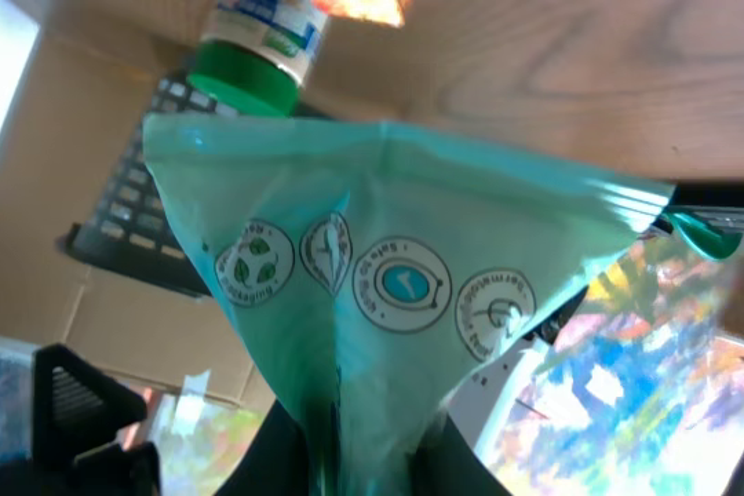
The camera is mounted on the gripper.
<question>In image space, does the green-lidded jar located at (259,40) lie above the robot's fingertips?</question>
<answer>yes</answer>
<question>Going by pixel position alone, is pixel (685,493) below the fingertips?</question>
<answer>yes</answer>
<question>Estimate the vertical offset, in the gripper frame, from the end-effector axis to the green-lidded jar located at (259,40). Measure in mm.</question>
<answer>up 72</answer>
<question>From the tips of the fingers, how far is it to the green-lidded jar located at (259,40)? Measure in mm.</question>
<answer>226</answer>
